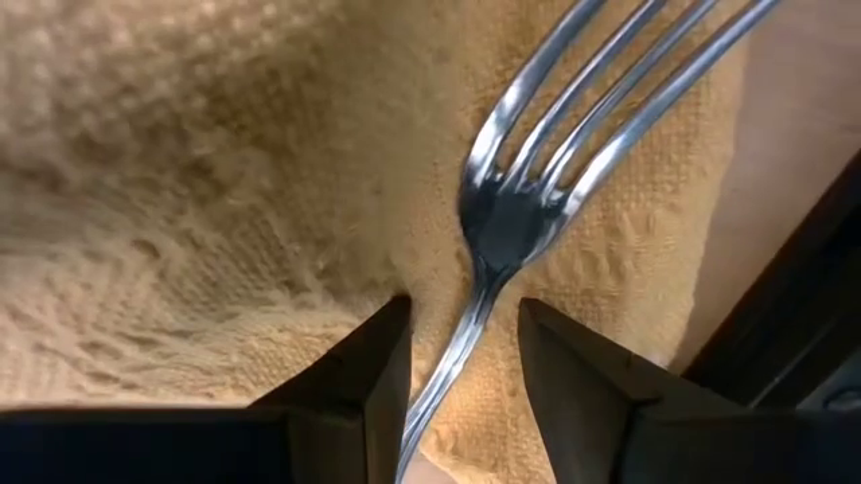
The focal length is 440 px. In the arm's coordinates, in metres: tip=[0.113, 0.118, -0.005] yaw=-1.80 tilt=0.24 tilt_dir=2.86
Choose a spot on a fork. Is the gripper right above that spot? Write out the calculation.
Fork: at (506, 229)
Where the gripper would land: (471, 314)
Error right in the image ≈ 0.005 m
Error up in the image ≈ 0.028 m
Image right, in the arm's axes = (cos(yaw), sin(yaw)) = (cos(-1.80), sin(-1.80)) = (-0.227, -0.974)
Image up, in the arm's axes = (-sin(yaw), cos(yaw)) = (0.974, -0.227)
Move = error right * image right + error up * image up = 0.005 * (-0.227, -0.974) + 0.028 * (0.974, -0.227) = (0.026, -0.011) m
New position = tip + move = (0.113, 0.118) + (0.026, -0.011) = (0.139, 0.107) m
Length of the move = sqrt(0.026^2 + (-0.011)^2) = 0.028 m
Lined up (within 0.02 m)? 0.028 >= 0.02, so no
